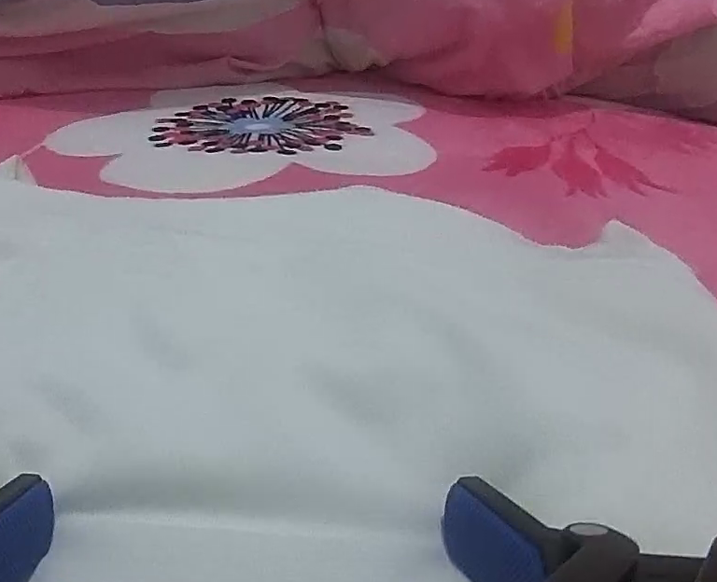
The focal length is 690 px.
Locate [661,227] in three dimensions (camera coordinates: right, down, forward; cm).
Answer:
(17.8, -3.8, 38.0)

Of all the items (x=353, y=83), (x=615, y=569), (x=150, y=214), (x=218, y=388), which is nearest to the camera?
(x=615, y=569)

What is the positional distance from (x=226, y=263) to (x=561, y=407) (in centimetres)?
11.9

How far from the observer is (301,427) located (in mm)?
162

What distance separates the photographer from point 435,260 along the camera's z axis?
0.806ft

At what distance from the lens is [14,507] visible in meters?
0.104

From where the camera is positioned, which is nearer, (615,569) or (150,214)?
(615,569)

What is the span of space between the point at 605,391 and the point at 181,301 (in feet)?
0.415

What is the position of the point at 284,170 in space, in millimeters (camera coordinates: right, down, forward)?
(-40, -67, 381)

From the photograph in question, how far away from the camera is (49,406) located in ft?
0.524

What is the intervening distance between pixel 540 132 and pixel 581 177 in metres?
0.085

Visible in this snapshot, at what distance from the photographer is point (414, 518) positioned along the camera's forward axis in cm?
14.3

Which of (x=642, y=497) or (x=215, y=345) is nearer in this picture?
(x=642, y=497)

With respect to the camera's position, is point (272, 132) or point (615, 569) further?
point (272, 132)

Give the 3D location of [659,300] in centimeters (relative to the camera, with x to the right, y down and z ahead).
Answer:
(10.4, 0.2, 22.5)

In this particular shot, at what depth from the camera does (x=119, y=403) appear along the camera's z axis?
164 millimetres

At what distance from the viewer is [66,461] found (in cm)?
14.5

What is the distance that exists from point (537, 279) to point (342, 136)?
0.236 metres

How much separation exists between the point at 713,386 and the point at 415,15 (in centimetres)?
40.0

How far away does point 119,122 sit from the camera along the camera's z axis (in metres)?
0.451

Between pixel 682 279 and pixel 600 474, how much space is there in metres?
0.119

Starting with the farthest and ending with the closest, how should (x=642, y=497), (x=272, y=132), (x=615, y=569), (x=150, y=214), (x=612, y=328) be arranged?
(x=272, y=132) → (x=150, y=214) → (x=612, y=328) → (x=642, y=497) → (x=615, y=569)

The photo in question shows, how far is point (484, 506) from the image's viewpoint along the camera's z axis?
4.62 inches
